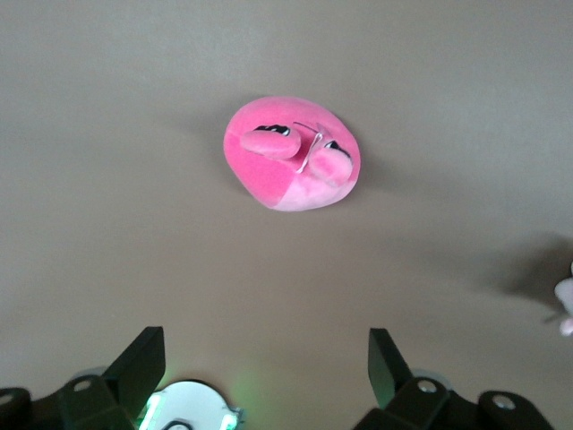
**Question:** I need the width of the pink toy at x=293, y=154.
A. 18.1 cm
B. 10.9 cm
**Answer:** A

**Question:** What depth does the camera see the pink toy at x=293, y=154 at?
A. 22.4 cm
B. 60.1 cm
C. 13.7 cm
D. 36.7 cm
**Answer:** D

